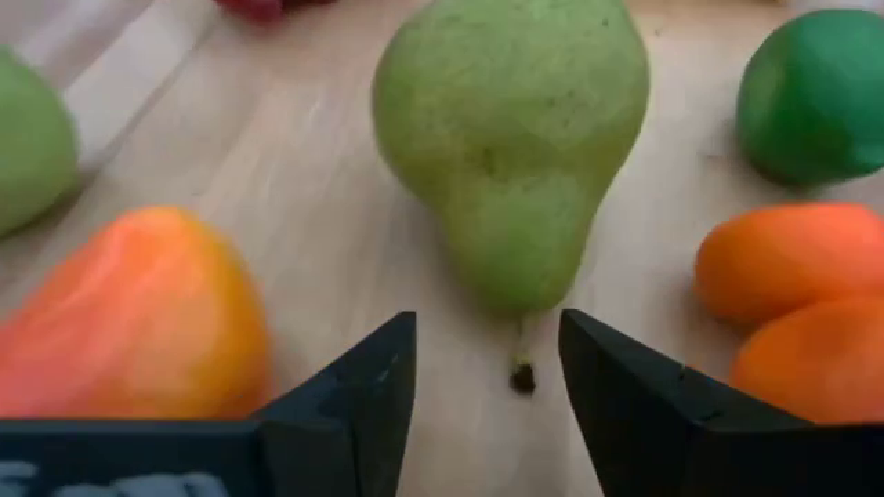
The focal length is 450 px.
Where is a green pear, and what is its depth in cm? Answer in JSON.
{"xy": [514, 78], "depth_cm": 10.3}
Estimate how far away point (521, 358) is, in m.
0.134
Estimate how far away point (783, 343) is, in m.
0.096
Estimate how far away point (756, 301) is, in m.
0.113
